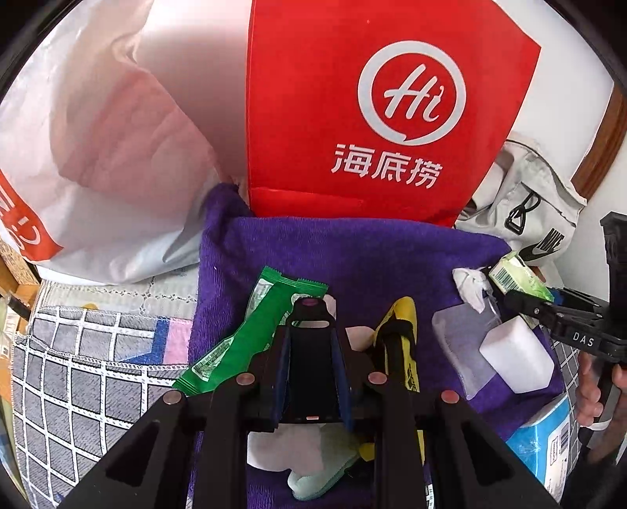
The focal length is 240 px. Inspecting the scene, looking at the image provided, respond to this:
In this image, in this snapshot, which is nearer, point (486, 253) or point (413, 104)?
point (413, 104)

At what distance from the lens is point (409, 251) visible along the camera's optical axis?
0.221 meters

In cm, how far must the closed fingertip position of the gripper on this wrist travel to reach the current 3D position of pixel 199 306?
7.3

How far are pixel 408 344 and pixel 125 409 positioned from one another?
199 mm

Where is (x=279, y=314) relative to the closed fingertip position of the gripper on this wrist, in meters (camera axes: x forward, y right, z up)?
(0.027, -0.019, 0.007)

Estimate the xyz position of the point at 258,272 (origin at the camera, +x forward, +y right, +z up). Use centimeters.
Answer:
(18.4, -3.9, 0.0)

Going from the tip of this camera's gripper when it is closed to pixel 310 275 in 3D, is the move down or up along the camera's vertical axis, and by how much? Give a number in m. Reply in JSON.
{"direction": "up", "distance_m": 0.032}

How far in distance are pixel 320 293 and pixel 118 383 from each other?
0.586ft

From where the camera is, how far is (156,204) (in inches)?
5.10

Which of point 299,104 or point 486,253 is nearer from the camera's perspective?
point 299,104

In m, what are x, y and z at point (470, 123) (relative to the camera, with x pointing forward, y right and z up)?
(0.132, 0.128, 0.118)

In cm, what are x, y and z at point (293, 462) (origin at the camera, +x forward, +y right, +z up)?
(7.3, -0.6, -7.5)

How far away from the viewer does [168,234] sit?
0.153 m

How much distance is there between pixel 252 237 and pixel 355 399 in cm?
14.5

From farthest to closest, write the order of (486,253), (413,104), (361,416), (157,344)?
(486,253) > (157,344) > (413,104) > (361,416)

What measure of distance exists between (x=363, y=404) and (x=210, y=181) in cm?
18.4

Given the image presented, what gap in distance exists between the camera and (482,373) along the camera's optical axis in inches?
6.62

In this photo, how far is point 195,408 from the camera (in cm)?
6.6

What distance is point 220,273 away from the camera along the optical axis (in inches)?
5.99

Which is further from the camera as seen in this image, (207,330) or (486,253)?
(486,253)

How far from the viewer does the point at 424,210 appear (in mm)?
212

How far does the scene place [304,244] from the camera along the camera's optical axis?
0.646 feet

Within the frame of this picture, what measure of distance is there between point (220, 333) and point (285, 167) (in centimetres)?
12.9

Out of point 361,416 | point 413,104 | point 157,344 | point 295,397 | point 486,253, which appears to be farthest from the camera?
point 486,253

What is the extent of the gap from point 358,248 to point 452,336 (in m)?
0.119

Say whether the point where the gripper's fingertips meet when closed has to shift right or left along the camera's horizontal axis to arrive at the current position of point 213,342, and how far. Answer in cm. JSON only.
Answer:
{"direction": "left", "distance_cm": 5.6}

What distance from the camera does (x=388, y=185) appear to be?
188 millimetres
